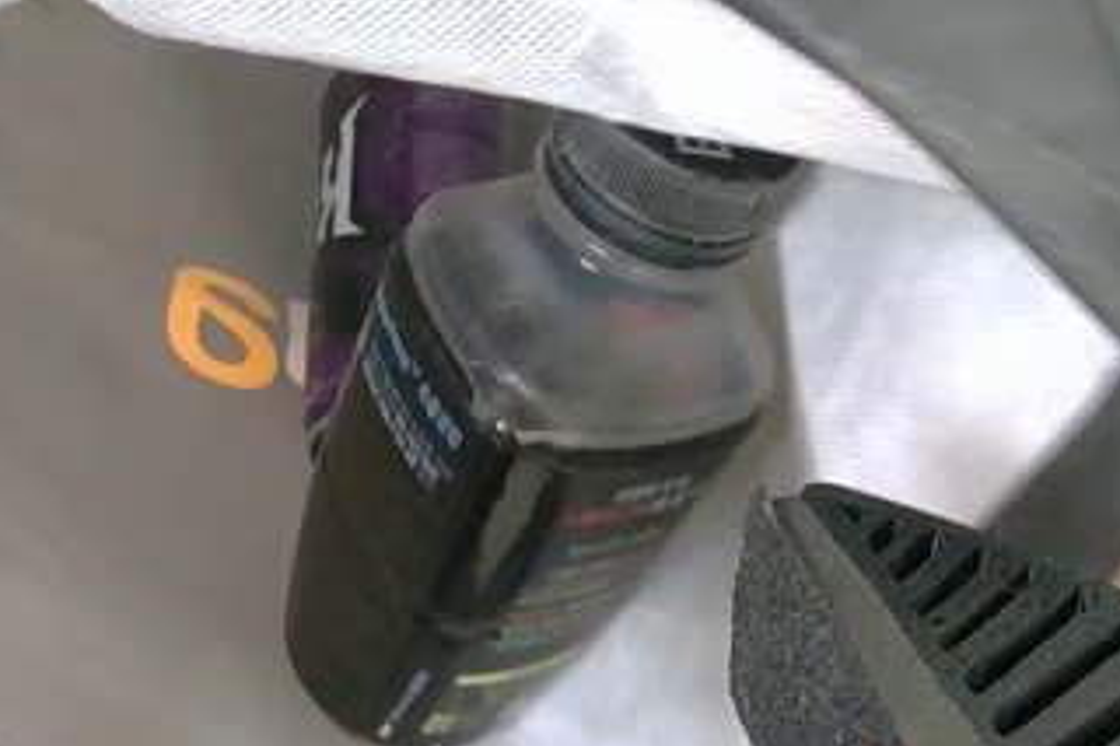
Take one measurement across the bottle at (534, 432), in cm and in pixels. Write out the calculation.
Actual size ≈ 7.2 cm
Opposite edges: (349, 361), (699, 497)
Apparent size = √((699 − 349)² + (497 − 361)²) = 375 px
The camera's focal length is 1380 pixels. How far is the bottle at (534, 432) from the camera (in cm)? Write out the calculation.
Distance = focal length × actual size ÷ apparent size = 1380 × 7.2 ÷ 375 = 26.5 cm
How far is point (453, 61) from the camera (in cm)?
16.6
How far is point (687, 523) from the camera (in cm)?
28.2
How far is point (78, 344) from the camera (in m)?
0.34
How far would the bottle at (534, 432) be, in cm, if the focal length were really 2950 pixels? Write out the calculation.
Distance = focal length × actual size ÷ apparent size = 2950 × 7.2 ÷ 375 = 56.6 cm
